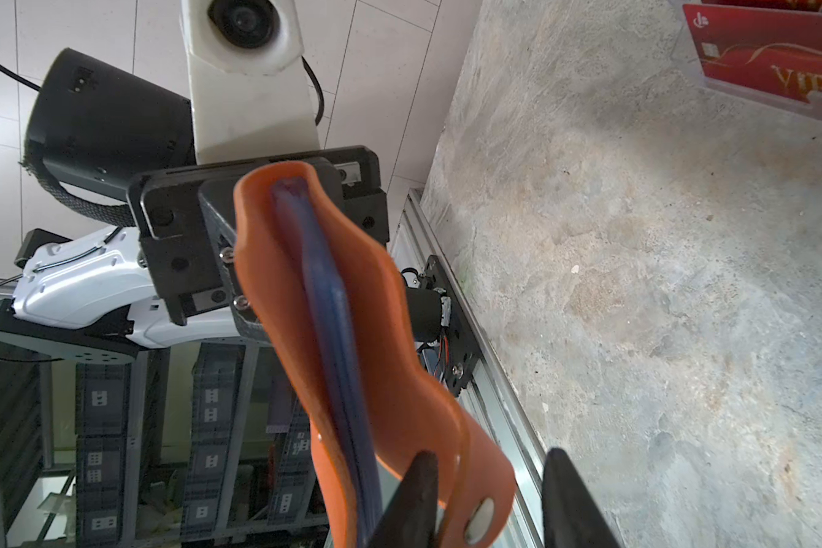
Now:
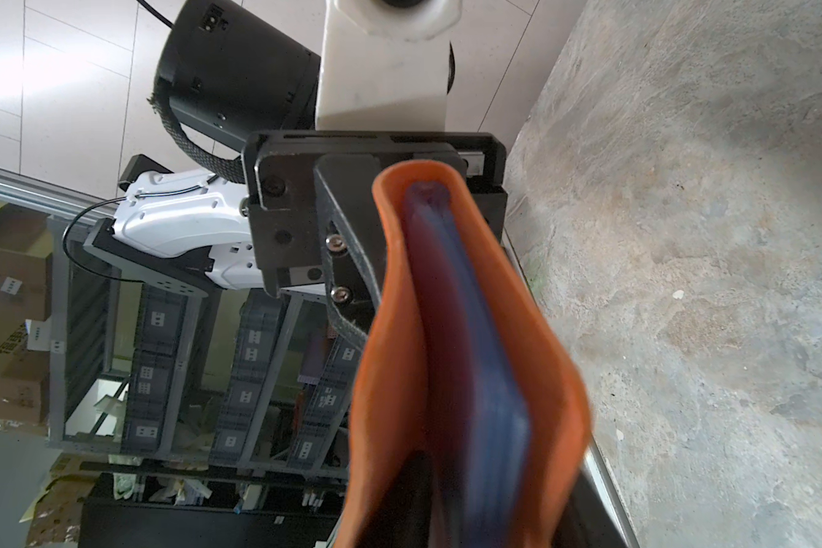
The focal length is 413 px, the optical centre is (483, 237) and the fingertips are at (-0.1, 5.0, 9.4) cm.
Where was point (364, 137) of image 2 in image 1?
[244, 163]
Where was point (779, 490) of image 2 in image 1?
[662, 421]
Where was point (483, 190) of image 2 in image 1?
[366, 192]
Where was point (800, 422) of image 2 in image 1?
[670, 359]
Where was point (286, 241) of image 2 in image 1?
[183, 267]
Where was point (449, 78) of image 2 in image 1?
[318, 101]
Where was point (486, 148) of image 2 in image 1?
[361, 158]
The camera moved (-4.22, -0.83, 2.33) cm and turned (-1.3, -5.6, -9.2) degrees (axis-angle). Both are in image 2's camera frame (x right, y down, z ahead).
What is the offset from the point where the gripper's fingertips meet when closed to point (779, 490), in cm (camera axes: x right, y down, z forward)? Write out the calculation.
Same point in image 1: (662, 421)
Lens distortion: small
Corrected for the turn = (662, 421) rotated by (1.3, 5.6, 9.2) degrees = (677, 448)
Disparity in x = 677 - 779 = -102 px
Pixels from centre = 677 - 483 = 194 px
Depth = (focal length * move right - pixels from centre * move ahead) / disparity = (413 * (-4.22) - 194 * 2.33) / (-102) = (-1742.86 - 452.02) / (-102) = -2194.88 / (-102) = 21.5 cm
Right of the camera ~ 15.6 cm
Down from the camera ~ 12.3 cm
Offset = (right, down, depth) - fingertips = (15.6, 12.3, 21.5) - (-0.1, 5.0, 9.4) = (15.7, 7.3, 12.1) cm
Is that point where the fingertips would close? no
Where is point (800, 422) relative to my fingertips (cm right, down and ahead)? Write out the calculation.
Same point in image 1: (670, 359)
Lens distortion: small
Corrected for the turn = (670, 359) rotated by (1.3, 5.6, 9.2) degrees = (697, 387)
Disparity in x = 697 - 800 = -103 px
Pixels from centre = 697 - 483 = 214 px
Depth = (focal length * move right - pixels from centre * move ahead) / disparity = (413 * (-4.22) - 214 * 2.33) / (-103) = (-1742.86 - 498.62) / (-103) = -2241.48 / (-103) = 21.8 cm
Right of the camera ~ 16.9 cm
Down from the camera ~ 9.1 cm
Offset = (right, down, depth) - fingertips = (16.9, 9.1, 21.8) - (-0.1, 5.0, 9.4) = (17.0, 4.1, 12.4) cm
Is that point where the fingertips would close? no
